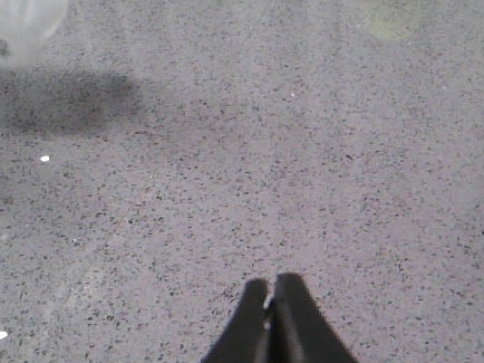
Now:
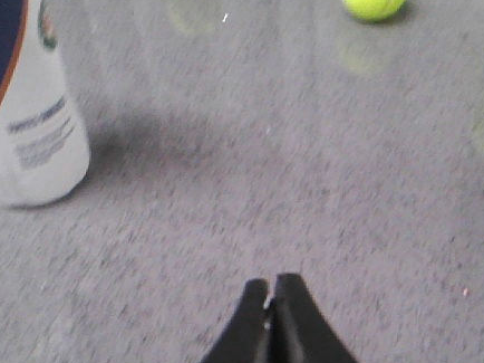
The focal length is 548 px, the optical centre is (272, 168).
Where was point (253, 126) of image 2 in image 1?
[278, 90]
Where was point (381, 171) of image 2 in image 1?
[407, 137]
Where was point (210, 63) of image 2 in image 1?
[235, 26]
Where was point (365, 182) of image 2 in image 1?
[390, 148]
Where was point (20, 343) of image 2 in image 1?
[53, 293]
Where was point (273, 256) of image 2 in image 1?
[297, 219]
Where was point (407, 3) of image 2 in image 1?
out of view
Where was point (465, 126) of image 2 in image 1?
out of view
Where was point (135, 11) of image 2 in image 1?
out of view
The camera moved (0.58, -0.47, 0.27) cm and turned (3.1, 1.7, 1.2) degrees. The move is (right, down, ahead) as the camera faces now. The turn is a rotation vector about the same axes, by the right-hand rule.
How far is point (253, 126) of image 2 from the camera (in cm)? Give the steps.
Match in image 1: (278, 90)
Lens distortion: small
Without the rotation = (278, 90) rotated by (-3.1, -1.7, -1.2) degrees = (260, 120)
Parallax in x = 260 - 253 = 7 px, too small to triangulate
Depth ~ 43.5 cm
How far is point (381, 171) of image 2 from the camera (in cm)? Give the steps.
Match in image 1: (407, 137)
Lens distortion: small
Without the rotation = (407, 137) rotated by (-3.1, -1.7, -1.2) degrees = (389, 164)
Parallax in x = 389 - 381 = 8 px, too small to triangulate
Depth ~ 39.6 cm
